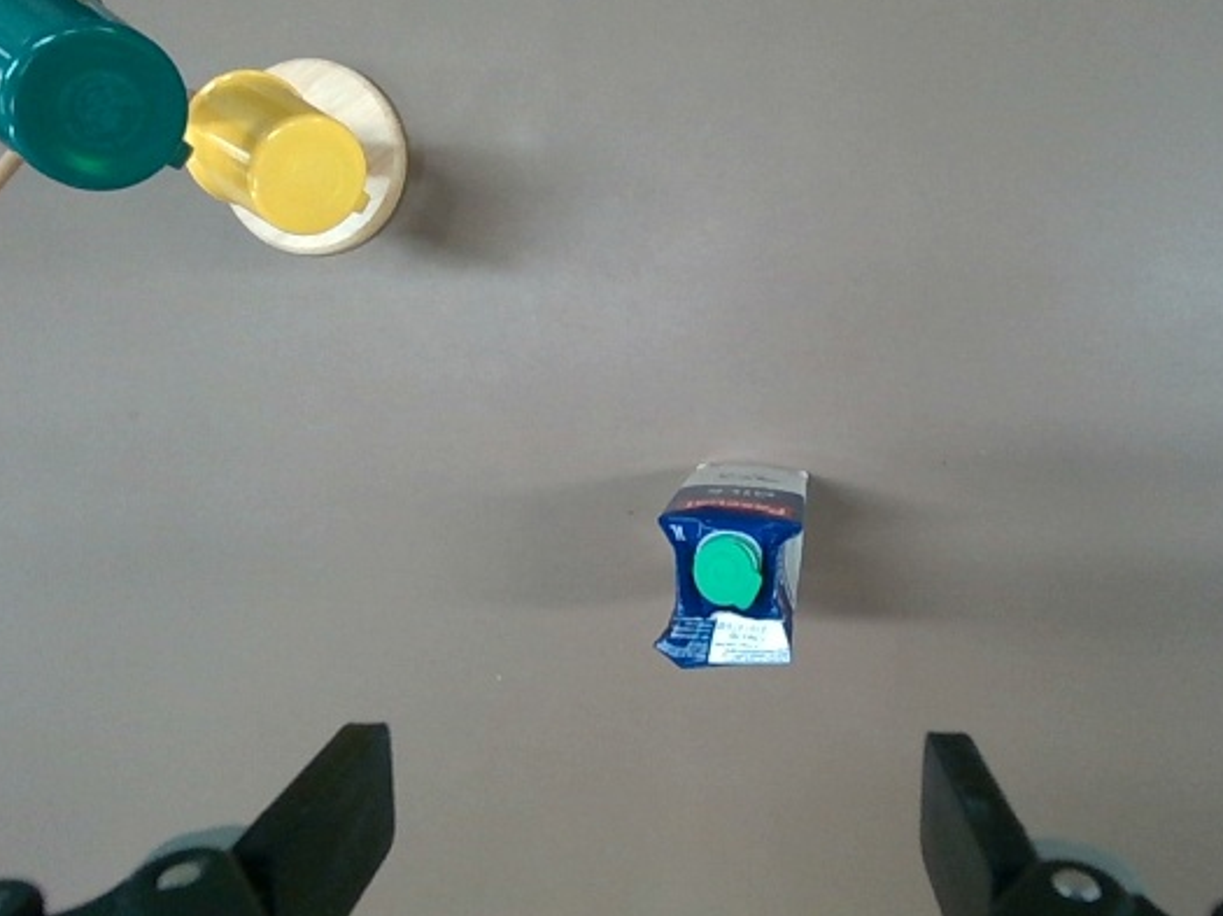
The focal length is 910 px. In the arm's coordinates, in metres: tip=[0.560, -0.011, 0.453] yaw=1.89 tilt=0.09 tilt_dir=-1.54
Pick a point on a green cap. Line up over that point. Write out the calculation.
Green cap: at (725, 560)
Where the gripper would land: (745, 538)
Gap right in the image ≈ -0.009 m
Gap up in the image ≈ -0.010 m
Image right, in the arm's axes = (cos(yaw), sin(yaw)) = (cos(1.89), sin(1.89)) = (-0.314, 0.949)
Image up, in the arm's axes = (-sin(yaw), cos(yaw)) = (-0.949, -0.314)
Move = gap right · image right + gap up · image up = -0.009 · (-0.314, 0.949) + (-0.010) · (-0.949, -0.314) = (0.012, -0.005) m
Goal = tip + move = (0.560, -0.011) + (0.012, -0.005) = (0.572, -0.016) m
Length of the move = √(0.012² + (-0.005)²) = 0.013 m
Lined up already (within 0.02 m)? 0.013 < 0.02, so yes
